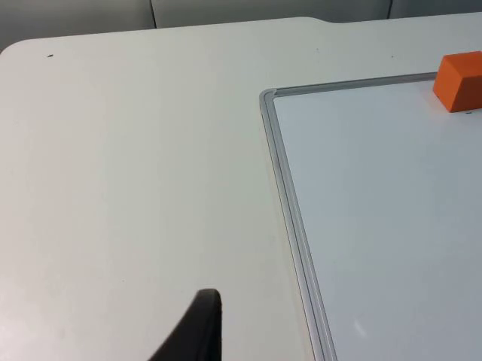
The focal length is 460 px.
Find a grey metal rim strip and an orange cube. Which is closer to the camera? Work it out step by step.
Grey metal rim strip: at (317, 321), depth ~ 40.1 cm
Orange cube: at (457, 86), depth ~ 54.0 cm
Comparison: 40.1 < 54.0
Closer: grey metal rim strip
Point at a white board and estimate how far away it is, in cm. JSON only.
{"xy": [385, 165], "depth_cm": 51.6}
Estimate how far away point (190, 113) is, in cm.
59.9
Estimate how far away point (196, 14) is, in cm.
78.9
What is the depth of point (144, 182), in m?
0.517
